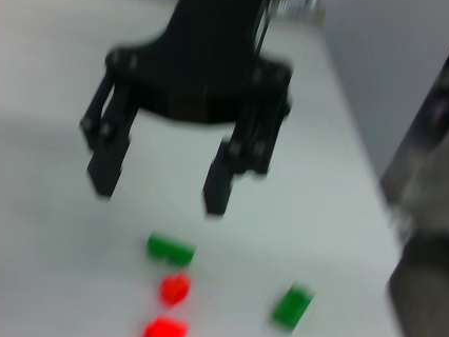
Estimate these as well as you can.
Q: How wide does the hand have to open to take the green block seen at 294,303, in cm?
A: About 1.5 cm across.
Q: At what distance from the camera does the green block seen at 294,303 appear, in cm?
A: The green block seen at 294,303 sits about 41.1 cm away.
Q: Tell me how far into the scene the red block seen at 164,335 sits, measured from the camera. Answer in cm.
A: It's 37.0 cm away.
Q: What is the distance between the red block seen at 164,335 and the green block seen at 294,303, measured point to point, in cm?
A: Best guess: 9.4 cm.
